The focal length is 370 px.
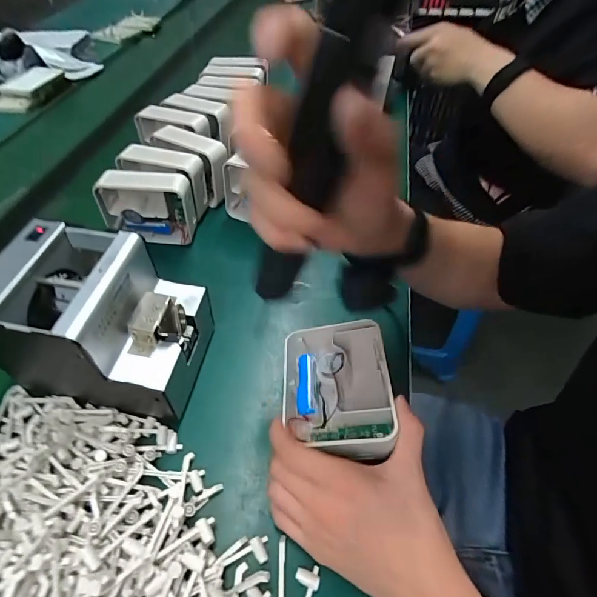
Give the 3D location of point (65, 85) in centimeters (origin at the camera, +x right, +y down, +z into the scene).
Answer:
(-60.4, -54.8, 86.5)

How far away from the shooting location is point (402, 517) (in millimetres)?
273

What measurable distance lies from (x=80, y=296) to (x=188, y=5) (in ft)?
4.856

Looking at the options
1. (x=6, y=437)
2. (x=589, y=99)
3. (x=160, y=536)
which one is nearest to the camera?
(x=160, y=536)

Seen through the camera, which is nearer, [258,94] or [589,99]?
[258,94]

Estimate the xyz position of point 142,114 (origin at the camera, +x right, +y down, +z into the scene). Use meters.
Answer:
(-0.265, -0.307, 0.578)

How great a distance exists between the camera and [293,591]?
11.59 inches

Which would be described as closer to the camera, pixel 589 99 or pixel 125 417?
pixel 125 417

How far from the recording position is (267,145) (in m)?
0.180

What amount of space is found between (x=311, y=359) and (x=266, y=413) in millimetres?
75

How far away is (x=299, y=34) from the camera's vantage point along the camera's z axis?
1472 mm

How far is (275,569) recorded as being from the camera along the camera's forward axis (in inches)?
11.86

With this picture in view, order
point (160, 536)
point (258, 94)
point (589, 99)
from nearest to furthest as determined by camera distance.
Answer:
point (258, 94) → point (160, 536) → point (589, 99)

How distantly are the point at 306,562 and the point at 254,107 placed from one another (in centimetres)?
34.2

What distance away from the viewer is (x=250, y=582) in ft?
0.945

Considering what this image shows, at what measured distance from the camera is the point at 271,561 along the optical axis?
304 millimetres

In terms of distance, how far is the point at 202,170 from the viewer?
1.677 ft

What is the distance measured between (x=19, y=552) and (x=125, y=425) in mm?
123

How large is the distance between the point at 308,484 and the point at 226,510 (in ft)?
0.303

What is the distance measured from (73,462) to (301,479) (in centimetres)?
21.6

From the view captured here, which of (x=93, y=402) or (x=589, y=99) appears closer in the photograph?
(x=93, y=402)

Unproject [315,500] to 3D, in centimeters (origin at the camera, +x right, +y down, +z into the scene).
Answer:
(0.9, 15.3, 28.1)

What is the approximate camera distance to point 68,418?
1.135ft
